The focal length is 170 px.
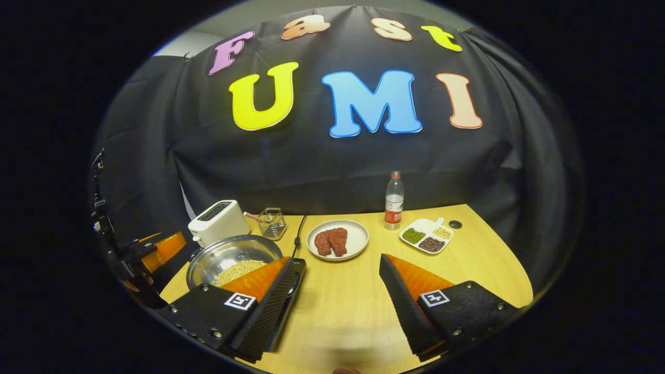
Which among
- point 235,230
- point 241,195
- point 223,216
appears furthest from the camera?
point 241,195

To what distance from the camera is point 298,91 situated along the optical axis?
1.678 feet

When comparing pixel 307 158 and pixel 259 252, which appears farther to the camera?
pixel 307 158

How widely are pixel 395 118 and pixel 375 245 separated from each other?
502 millimetres

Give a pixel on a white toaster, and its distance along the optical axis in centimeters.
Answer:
[218,222], 42.6 centimeters

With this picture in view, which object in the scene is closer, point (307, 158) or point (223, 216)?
point (223, 216)

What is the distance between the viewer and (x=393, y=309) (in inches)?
10.35

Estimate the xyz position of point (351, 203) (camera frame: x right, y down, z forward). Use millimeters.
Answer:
(73, 57, 677)

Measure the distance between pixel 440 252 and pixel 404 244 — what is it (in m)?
0.124

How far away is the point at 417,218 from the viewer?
58.5 cm

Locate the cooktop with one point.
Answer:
(298, 269)

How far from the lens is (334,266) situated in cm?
43.4

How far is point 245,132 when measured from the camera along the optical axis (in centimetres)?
58.2

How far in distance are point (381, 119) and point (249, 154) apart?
541 mm

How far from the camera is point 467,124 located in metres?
0.459

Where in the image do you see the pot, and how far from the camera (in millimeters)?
[223,257], 342 millimeters

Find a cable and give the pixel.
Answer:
(300, 228)

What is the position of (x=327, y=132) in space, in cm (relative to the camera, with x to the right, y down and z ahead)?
(-2.4, -24.0, 57.1)

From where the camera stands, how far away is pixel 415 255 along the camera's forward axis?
412 millimetres

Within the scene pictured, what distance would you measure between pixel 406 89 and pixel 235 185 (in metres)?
0.863

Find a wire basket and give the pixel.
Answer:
(271, 223)

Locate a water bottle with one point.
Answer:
(394, 200)

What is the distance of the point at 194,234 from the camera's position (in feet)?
1.210
